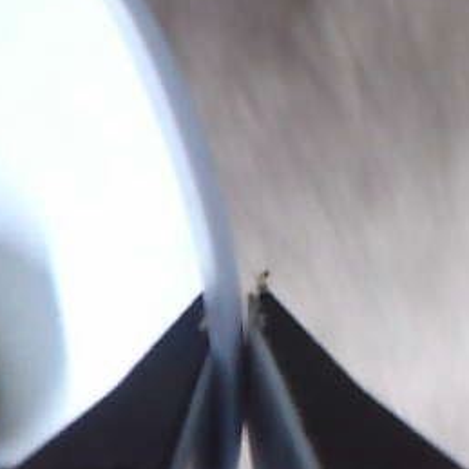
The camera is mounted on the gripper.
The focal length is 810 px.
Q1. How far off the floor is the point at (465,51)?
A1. 0.0 cm.

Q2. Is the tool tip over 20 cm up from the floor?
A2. No.

